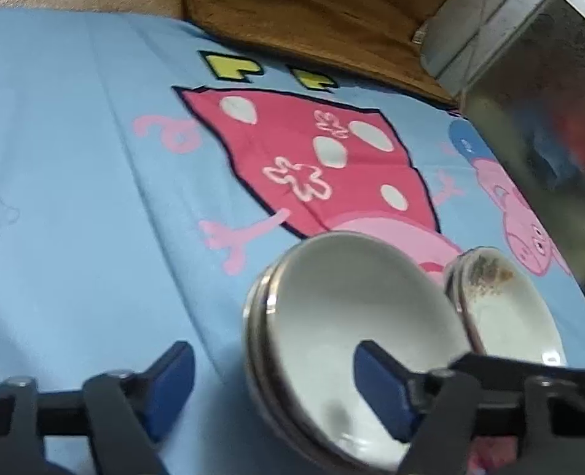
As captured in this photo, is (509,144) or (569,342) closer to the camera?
(569,342)

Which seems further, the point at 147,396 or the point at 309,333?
the point at 309,333

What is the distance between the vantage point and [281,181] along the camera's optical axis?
0.270 meters

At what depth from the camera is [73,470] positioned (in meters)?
0.119

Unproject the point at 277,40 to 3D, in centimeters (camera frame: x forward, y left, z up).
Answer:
(37.9, 1.3, 17.4)

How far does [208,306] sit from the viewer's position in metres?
0.192

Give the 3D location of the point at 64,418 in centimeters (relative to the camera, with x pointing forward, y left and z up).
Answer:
(8.3, 4.8, -3.8)

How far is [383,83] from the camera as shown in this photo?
1.510ft

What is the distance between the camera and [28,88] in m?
0.213

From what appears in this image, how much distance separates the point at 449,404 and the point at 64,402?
0.081 metres

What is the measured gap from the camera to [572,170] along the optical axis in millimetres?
580

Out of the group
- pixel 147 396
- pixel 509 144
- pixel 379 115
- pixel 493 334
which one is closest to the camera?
pixel 147 396

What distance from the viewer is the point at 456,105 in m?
0.553

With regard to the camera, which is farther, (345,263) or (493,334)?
(493,334)

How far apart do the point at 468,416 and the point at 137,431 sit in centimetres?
6.4

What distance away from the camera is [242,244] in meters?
0.225

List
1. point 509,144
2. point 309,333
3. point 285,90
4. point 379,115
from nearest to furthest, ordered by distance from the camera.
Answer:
point 309,333, point 285,90, point 379,115, point 509,144

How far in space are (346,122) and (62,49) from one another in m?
0.226

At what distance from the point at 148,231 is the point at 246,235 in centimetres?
5.2

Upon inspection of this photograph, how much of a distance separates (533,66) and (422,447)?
0.687 meters

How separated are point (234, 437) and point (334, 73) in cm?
36.3

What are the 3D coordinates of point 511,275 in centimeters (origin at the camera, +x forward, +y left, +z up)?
(29.2, -15.2, -2.6)

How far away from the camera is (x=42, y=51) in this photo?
23.9 cm
